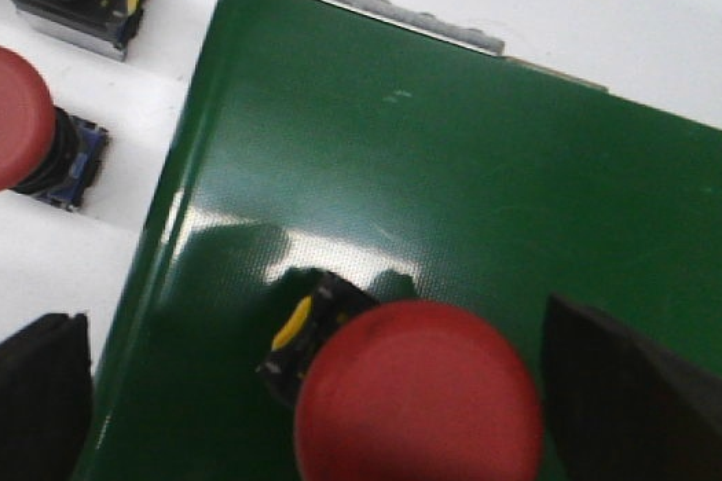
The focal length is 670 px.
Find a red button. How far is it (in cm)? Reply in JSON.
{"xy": [420, 429], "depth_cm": 10.2}
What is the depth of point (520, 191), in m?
0.18
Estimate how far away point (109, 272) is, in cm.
23.6
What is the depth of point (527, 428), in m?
0.10
